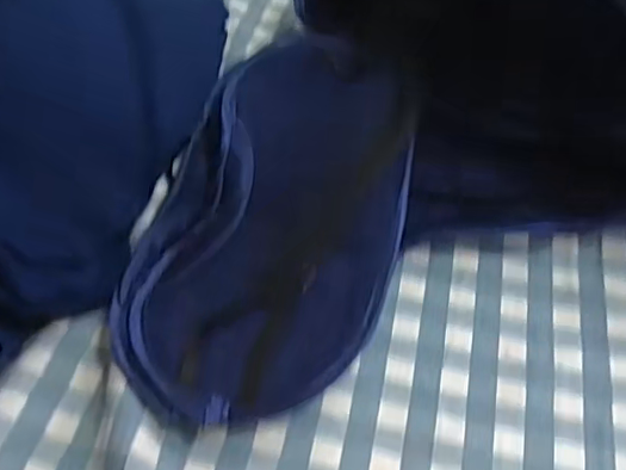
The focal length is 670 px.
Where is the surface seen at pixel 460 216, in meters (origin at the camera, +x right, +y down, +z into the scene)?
(0.063, -0.008, 0.285)

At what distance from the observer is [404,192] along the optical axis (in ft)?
0.909

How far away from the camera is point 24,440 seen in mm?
229

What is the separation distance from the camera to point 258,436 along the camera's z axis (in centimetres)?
23.1

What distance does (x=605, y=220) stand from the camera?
0.931 ft

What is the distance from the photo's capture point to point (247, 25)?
1.241 feet

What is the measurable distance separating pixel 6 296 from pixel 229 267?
0.259 feet

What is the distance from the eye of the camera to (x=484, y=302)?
263 millimetres

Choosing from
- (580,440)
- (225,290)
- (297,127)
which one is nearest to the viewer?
(580,440)

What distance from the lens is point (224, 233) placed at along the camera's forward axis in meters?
0.268

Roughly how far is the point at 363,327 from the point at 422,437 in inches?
1.70

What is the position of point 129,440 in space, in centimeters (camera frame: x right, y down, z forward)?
(-6.0, 6.7, 21.9)

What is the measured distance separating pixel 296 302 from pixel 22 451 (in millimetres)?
107

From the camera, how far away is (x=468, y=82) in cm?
29.3

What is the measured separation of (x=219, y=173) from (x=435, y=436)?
0.450 feet

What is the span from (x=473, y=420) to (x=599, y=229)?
105 millimetres

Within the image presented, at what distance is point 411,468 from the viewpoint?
0.223 metres

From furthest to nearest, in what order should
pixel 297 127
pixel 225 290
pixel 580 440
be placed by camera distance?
pixel 297 127
pixel 225 290
pixel 580 440

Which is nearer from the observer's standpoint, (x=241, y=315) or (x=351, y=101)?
(x=241, y=315)

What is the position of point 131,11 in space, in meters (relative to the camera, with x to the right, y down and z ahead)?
(-0.083, -0.103, 0.308)

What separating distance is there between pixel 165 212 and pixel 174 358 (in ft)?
0.207

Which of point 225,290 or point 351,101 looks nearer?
point 225,290
